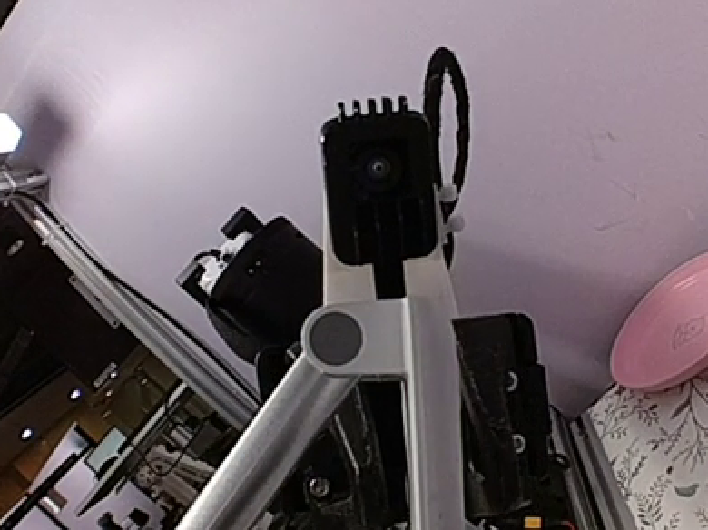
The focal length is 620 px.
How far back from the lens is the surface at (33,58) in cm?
75.6 cm

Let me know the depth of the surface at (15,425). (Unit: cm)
403.3 cm

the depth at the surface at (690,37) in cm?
63.1 cm

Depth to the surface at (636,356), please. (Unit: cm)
64.1 cm

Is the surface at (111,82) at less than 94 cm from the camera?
Yep

